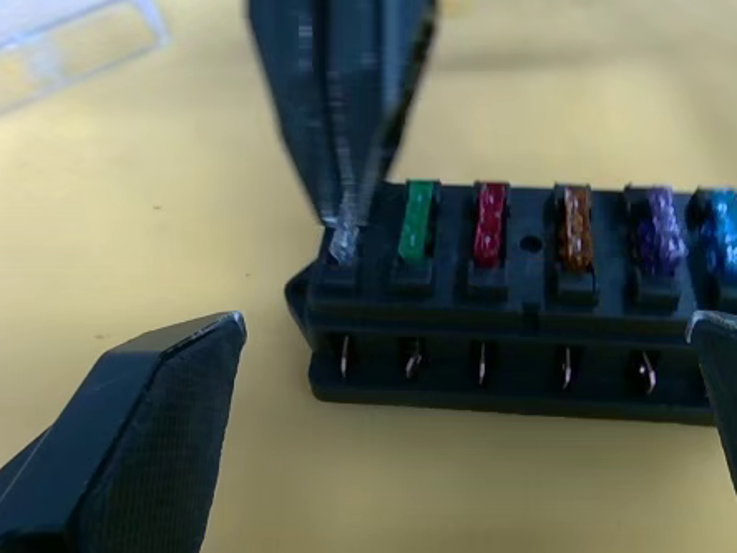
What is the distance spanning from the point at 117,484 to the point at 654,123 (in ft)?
0.592

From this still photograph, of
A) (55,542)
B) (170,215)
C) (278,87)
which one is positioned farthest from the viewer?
(170,215)

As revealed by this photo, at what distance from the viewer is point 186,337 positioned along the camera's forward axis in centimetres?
8.3

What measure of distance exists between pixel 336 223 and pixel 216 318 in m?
0.041

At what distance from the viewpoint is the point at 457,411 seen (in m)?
0.143

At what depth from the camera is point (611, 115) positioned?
0.194 meters

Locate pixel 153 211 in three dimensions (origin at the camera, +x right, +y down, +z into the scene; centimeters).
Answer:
(-6.0, -1.8, 18.5)

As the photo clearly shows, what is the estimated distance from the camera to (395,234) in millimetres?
138

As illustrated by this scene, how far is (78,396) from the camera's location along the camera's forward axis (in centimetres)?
7.0

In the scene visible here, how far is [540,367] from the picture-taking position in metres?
0.137

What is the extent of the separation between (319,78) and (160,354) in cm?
5.9

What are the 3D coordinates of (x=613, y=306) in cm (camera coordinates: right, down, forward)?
(4.8, 0.6, 12.6)

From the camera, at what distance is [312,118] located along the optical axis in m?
0.116

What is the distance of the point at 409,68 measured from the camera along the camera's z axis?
0.367ft

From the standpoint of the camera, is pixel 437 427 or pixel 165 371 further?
pixel 437 427

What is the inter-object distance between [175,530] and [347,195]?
0.225 feet

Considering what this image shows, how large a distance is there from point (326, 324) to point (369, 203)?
2.6 centimetres

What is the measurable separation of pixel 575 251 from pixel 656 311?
20 mm

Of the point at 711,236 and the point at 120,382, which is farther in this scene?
the point at 711,236

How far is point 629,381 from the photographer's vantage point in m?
0.133

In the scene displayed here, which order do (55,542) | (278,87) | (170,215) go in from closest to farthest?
(55,542), (278,87), (170,215)

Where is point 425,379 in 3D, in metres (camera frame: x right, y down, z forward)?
(0.012, 0.022, 0.139)

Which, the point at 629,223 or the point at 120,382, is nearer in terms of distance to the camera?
the point at 120,382
